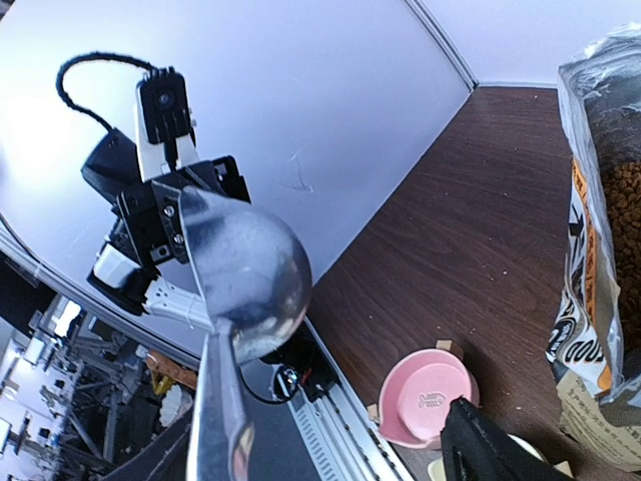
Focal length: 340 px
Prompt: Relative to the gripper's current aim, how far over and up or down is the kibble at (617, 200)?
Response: Right by 21.7 cm, up by 3.7 cm

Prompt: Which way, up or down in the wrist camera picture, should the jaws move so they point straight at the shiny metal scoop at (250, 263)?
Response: Up

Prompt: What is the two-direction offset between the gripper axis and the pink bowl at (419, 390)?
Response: Right by 12.0 cm, down by 25.8 cm

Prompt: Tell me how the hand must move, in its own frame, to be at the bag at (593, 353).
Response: Right by 15.2 cm, down by 3.2 cm, forward by 4.5 cm

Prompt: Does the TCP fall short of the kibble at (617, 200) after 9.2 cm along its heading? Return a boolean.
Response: True

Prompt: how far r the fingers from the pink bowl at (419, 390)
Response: 36.6 cm

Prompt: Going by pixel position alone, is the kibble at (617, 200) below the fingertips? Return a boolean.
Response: False

